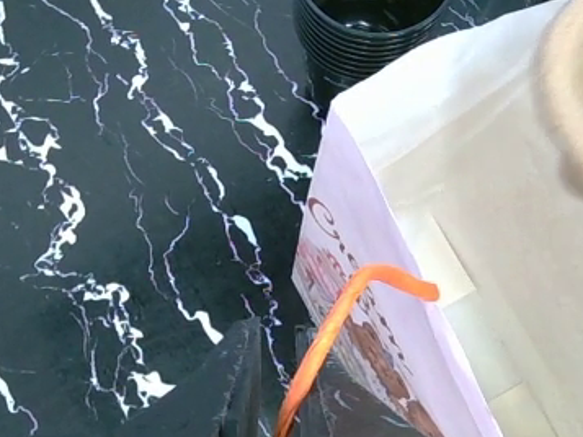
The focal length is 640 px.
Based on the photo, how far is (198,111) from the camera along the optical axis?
48.0 cm

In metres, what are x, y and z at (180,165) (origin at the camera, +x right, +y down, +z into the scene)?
(-0.081, -0.038, 0.469)

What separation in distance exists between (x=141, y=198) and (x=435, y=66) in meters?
0.305

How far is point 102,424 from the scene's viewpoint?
16.51 inches

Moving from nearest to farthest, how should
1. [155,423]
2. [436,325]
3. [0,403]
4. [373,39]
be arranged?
[155,423] → [436,325] → [373,39] → [0,403]

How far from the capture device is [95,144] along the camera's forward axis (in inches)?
18.57

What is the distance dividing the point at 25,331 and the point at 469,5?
412mm

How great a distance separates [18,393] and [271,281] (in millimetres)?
189

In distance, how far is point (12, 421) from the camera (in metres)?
0.419

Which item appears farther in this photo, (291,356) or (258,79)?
(258,79)

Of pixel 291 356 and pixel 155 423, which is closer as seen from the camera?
pixel 155 423

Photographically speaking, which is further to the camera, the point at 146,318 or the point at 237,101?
the point at 237,101

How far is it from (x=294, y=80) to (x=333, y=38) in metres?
0.135

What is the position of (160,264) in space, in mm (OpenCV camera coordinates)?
(-92, 33, 449)

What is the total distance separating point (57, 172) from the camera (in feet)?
1.527

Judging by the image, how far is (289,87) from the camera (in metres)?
0.487

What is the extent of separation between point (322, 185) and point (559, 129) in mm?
105

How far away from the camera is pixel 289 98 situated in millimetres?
484

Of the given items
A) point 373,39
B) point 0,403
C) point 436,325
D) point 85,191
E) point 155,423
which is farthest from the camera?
point 85,191

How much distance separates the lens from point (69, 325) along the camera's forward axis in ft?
1.433

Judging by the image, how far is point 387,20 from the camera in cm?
43.9

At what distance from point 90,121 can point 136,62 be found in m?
0.057

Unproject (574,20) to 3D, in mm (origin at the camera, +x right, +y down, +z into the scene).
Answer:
(64, -44, 145)
